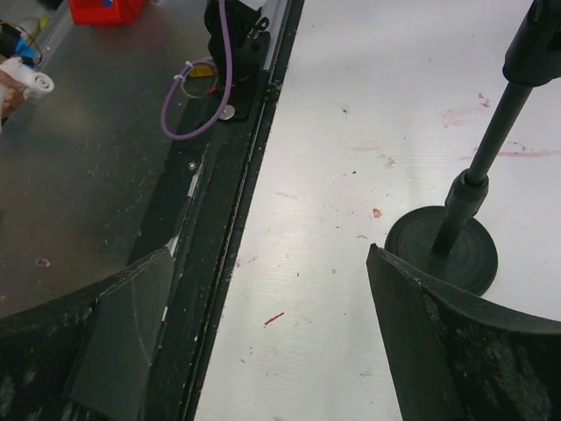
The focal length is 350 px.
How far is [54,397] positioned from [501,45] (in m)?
0.608

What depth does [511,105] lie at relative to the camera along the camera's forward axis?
0.172m

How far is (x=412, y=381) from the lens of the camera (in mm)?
101

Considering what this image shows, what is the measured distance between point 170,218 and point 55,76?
0.477m

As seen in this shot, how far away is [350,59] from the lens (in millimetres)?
531

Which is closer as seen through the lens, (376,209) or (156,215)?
(376,209)

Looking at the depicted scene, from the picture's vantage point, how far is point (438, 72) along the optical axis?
481 millimetres

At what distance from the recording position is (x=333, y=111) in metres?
0.489

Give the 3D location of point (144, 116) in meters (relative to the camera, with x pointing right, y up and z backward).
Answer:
(-0.231, 0.160, -0.570)

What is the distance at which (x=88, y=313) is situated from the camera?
8.6 cm

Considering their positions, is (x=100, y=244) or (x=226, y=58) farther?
(x=226, y=58)

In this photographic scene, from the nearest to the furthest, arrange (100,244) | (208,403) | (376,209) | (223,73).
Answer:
(208,403), (376,209), (100,244), (223,73)

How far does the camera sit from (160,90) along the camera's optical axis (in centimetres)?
59.1

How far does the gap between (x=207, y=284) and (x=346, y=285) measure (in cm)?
16.3

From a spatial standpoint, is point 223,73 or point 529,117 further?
point 223,73

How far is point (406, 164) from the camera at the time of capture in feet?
1.392

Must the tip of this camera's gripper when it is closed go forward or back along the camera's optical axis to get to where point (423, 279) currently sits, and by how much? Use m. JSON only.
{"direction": "back", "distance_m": 0.044}

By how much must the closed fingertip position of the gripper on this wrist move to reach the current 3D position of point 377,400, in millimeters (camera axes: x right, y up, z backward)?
(94, -154, -167)

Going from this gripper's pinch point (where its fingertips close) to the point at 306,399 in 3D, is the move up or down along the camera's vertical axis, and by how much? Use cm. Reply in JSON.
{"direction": "down", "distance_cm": 16.0}

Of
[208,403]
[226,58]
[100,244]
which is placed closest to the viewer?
[208,403]

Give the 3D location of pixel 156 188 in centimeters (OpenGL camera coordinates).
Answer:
(-18.0, 3.5, -49.0)

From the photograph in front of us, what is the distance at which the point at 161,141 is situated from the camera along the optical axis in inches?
20.96

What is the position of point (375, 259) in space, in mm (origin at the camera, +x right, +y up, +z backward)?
(37, -19, -139)

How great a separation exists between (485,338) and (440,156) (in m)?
0.398

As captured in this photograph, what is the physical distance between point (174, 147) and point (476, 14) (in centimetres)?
50.2

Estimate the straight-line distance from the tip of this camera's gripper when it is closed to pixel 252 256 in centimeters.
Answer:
26.6

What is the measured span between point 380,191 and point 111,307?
0.362 meters
